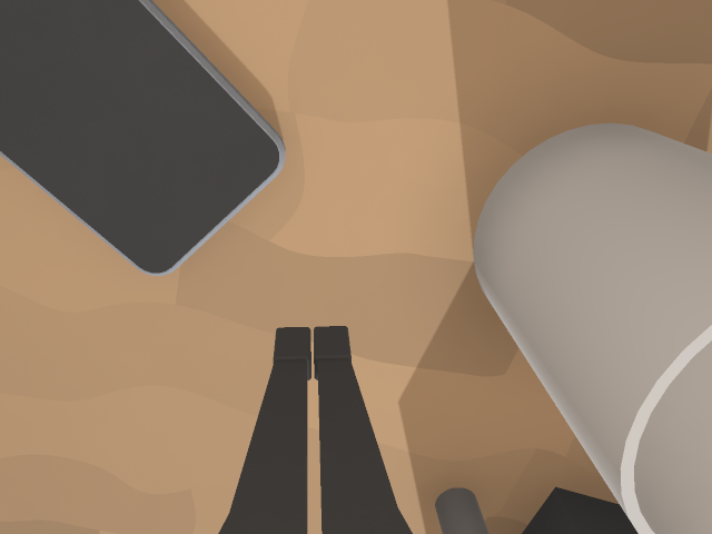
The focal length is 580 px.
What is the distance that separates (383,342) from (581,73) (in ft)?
0.415

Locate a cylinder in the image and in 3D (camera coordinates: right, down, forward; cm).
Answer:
(460, 512), at (4.8, 11.4, 27.0)

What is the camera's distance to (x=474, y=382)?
10.19 inches

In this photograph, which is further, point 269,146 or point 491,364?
point 491,364

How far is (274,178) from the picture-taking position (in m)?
0.211

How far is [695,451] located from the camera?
18.4 cm

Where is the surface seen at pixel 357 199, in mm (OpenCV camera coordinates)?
(1, -25, 217)

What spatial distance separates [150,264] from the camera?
8.33 inches

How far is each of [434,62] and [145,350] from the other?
0.524 feet

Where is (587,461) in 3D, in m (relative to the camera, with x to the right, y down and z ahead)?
(0.112, 0.094, 0.285)

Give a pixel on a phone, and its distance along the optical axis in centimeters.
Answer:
[91,111], 18.7 centimeters

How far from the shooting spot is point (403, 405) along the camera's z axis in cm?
26.1

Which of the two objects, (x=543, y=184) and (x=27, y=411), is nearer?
(x=543, y=184)

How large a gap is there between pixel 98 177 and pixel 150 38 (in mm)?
51

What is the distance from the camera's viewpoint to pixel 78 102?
185mm

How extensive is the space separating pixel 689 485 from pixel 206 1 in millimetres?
208

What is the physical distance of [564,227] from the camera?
0.170 meters

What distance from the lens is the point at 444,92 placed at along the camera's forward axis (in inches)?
8.03

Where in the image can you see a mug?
(639, 299)

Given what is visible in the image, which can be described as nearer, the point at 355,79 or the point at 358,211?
the point at 355,79
